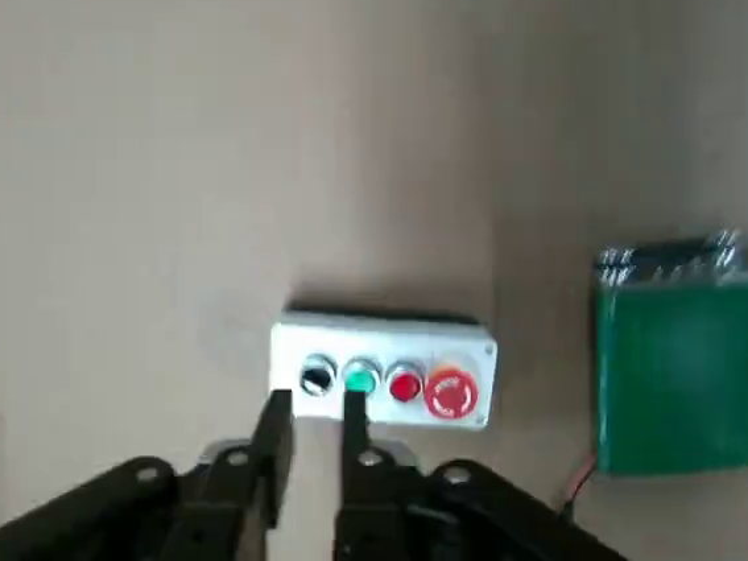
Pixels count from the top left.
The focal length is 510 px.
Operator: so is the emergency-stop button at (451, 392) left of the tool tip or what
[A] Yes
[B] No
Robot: B
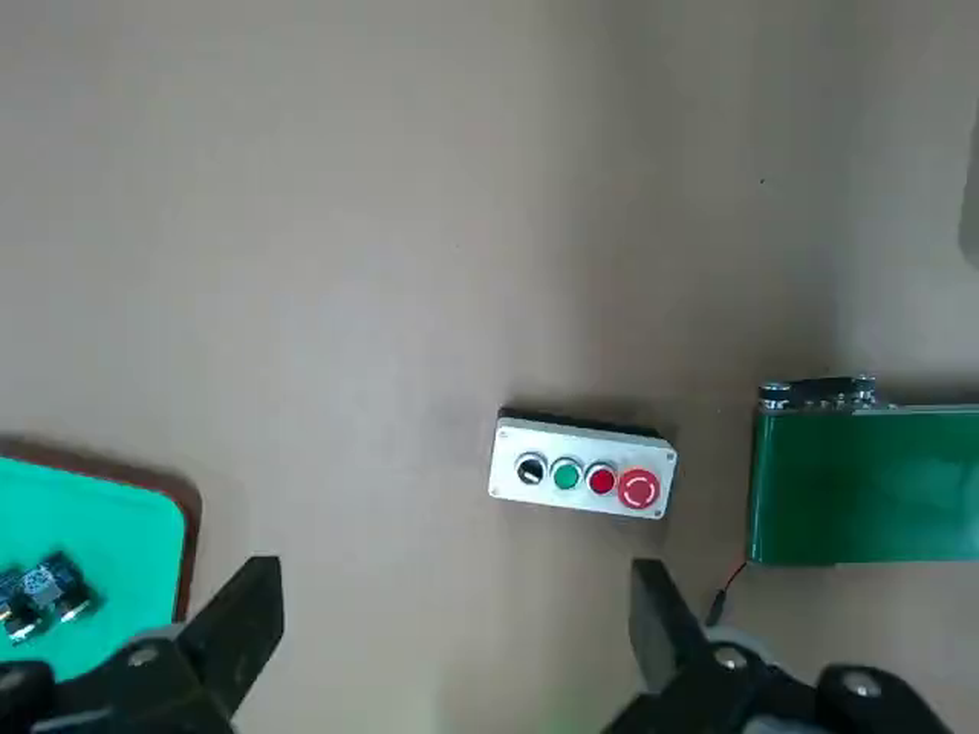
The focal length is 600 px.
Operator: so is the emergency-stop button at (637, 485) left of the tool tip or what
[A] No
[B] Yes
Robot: A
